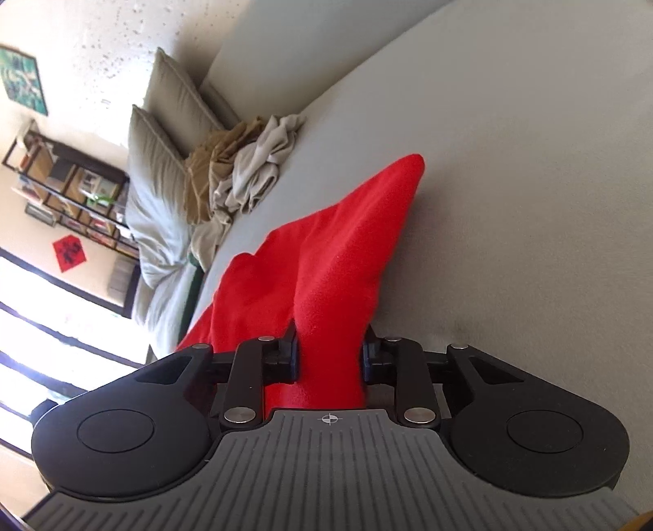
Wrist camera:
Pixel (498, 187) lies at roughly 136mm from the camera.
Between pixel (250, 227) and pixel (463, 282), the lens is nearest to pixel (463, 282).
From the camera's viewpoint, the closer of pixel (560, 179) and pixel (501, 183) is pixel (560, 179).
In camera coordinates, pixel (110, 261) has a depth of 2495mm.
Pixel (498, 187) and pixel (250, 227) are 402mm apart.
